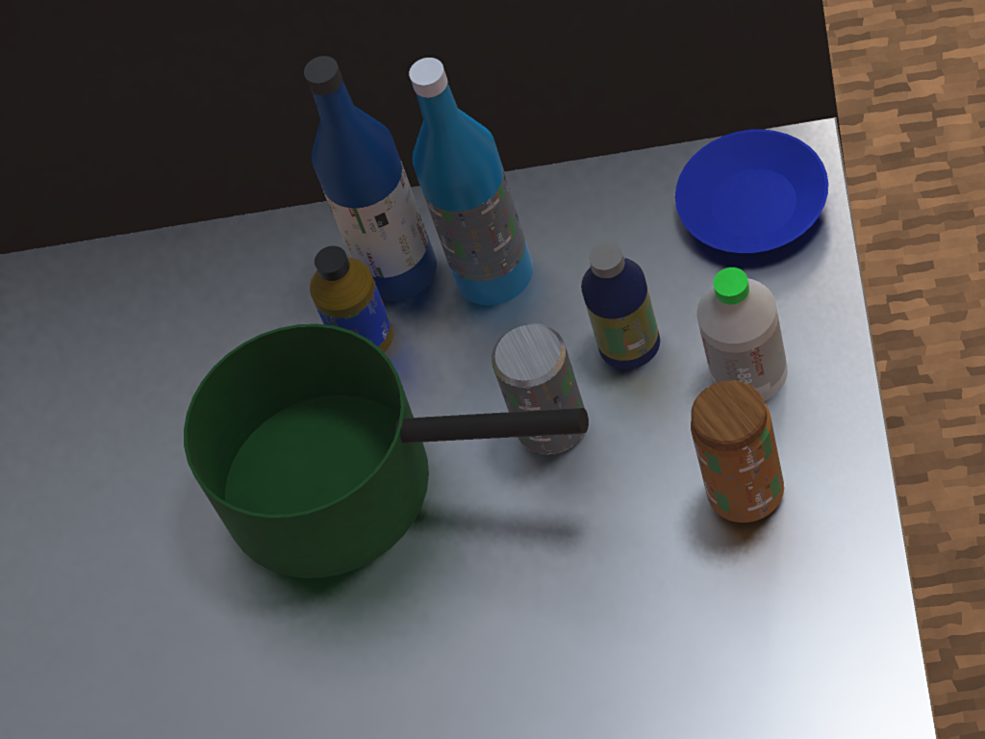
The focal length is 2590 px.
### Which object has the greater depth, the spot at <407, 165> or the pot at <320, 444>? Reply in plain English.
That's the spot at <407, 165>.

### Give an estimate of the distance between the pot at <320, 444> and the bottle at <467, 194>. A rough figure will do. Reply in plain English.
About 0.3 m, straight-line.

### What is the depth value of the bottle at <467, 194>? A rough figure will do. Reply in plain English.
It's about 2.3 m away.

